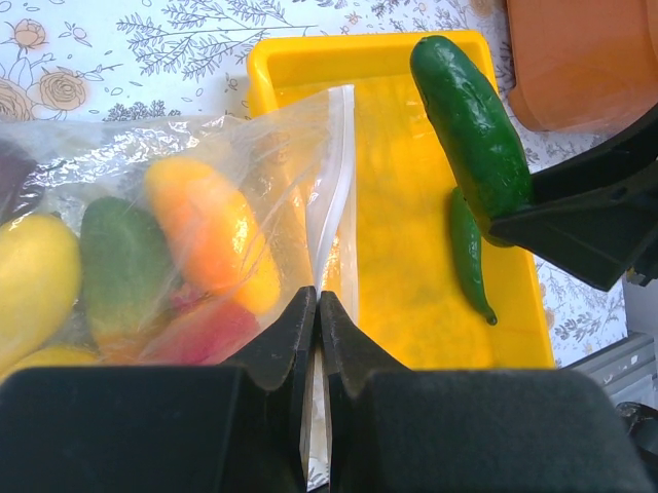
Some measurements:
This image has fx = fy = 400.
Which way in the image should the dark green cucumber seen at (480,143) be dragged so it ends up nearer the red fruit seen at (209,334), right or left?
left
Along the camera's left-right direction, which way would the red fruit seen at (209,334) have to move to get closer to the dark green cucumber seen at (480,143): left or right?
right
